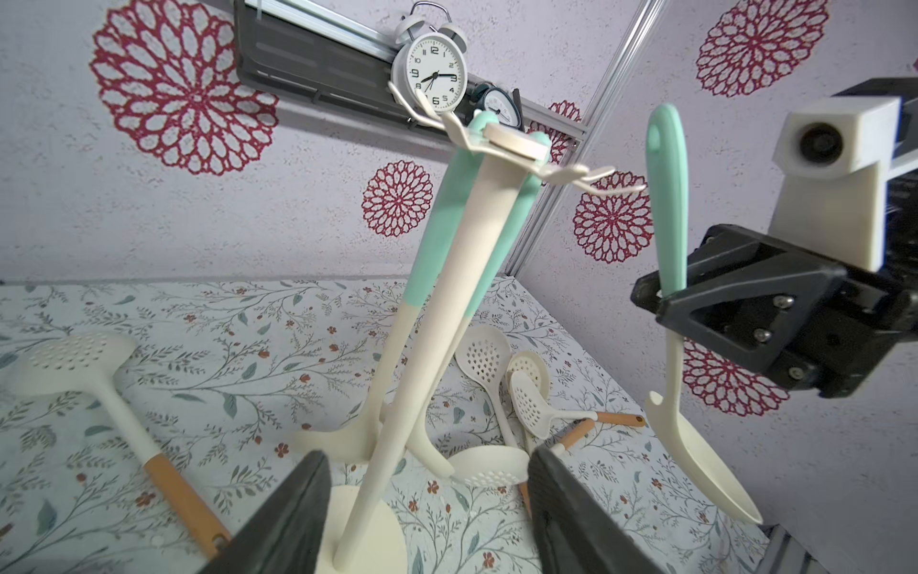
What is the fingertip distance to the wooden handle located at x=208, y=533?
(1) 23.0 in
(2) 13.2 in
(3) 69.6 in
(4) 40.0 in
2
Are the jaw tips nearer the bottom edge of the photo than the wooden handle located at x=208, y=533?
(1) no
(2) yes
1
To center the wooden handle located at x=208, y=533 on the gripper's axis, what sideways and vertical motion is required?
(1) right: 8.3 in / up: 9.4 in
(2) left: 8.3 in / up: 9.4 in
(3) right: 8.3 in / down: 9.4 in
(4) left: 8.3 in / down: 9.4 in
4
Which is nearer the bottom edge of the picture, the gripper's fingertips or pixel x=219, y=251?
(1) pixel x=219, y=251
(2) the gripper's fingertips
2
